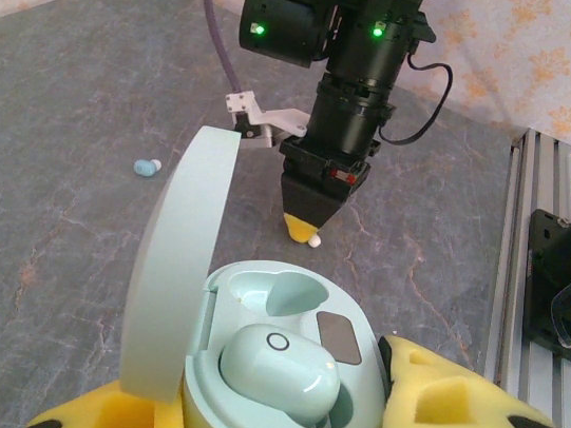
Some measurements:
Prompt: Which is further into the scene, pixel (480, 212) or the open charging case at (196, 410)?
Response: pixel (480, 212)

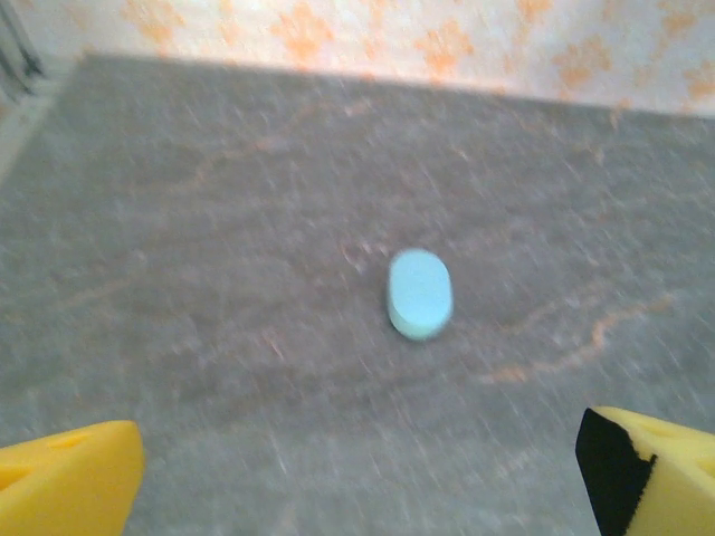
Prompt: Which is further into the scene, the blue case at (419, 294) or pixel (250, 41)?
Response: pixel (250, 41)

